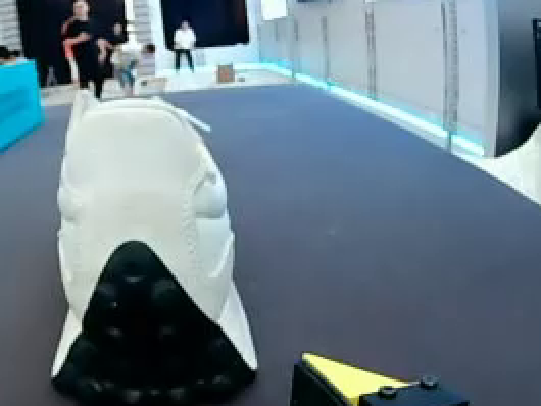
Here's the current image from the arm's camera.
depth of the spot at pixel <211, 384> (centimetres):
16.4
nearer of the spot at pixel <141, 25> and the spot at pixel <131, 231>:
spot at pixel <131, 231>
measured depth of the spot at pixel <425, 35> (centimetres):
381.5
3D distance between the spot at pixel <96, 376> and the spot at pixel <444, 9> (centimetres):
415.4
